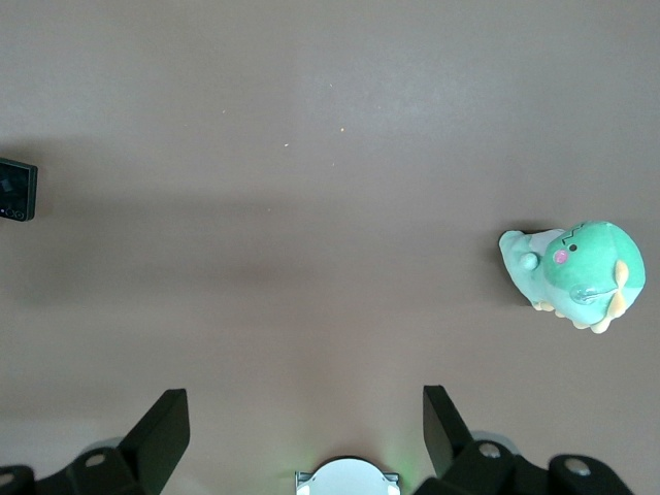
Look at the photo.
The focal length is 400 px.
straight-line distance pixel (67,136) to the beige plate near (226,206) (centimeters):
not in view
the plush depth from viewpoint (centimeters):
45.5
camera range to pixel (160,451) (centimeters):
12.4
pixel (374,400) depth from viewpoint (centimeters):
67.9
